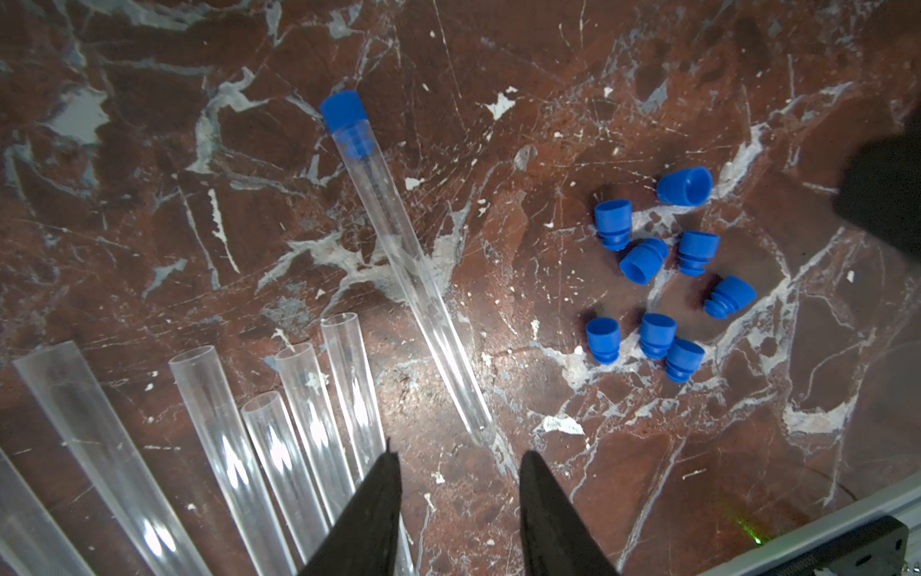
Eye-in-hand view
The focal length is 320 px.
**Give me the side offset to the blue stopper, measured from the fingertips. Report lengths in cm. Leave out the unit. Positive means right.**
-4.2

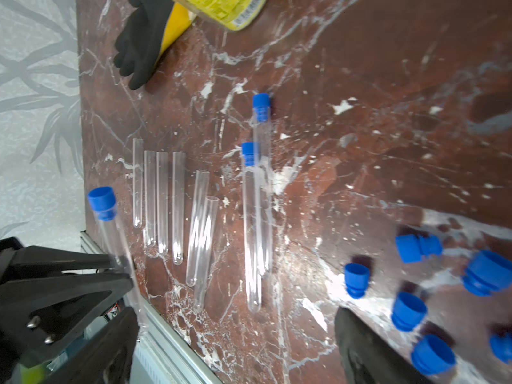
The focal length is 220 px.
**Give me the side offset to the held stopper located at (102, 202), measured from the fingertips. Report lengths in cm. Leave out the unit. Use signs: + is right.**
-8.9

